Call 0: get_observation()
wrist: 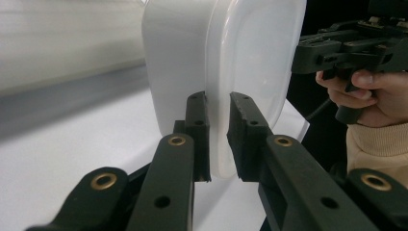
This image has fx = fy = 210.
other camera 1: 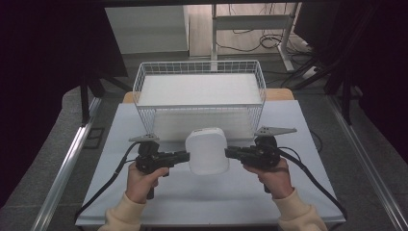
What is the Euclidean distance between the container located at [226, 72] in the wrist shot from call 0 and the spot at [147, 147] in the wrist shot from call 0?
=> Straight line: 17.7 cm.
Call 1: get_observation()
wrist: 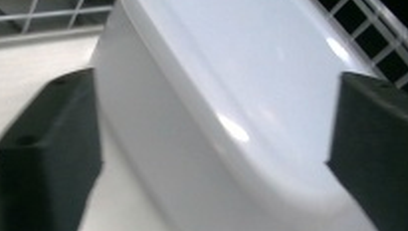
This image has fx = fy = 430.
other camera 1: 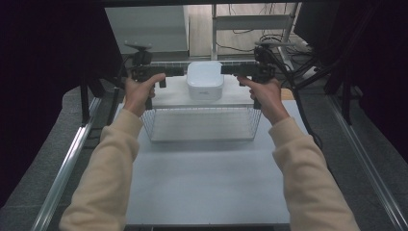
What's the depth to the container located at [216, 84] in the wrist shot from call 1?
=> Close to 33.0 cm.
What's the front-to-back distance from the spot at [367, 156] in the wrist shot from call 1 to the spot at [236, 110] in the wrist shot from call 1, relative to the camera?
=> It's 22.8 cm deeper.
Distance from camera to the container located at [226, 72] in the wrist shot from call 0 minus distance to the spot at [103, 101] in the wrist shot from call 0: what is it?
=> That's about -14.5 cm.
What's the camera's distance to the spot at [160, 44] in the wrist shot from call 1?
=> I'd estimate 33.5 cm.
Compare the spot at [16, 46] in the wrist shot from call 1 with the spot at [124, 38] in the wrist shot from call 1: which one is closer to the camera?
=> The spot at [124, 38] in the wrist shot from call 1, it seems.
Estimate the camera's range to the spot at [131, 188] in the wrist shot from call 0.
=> It's roughly 6.5 cm from the lens.
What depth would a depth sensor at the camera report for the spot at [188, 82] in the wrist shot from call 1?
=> About 32.5 cm from the camera.
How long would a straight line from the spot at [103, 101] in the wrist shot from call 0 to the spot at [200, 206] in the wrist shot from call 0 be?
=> About 17.5 cm, straight-line.
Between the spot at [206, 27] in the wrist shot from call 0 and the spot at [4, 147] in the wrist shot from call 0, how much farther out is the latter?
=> By about 7.2 cm.
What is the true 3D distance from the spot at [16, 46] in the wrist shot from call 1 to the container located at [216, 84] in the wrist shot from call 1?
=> About 23.8 cm, straight-line.
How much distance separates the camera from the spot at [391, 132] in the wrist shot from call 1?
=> I'd estimate 8.9 cm.
